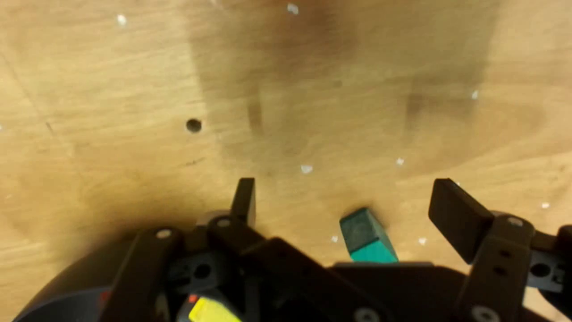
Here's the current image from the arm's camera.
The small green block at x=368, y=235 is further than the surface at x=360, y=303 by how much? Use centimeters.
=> 15.4 cm
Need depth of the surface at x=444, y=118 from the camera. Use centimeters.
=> 20.4 cm
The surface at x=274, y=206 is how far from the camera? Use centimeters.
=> 23.5 cm
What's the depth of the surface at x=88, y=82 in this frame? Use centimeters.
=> 17.5 cm
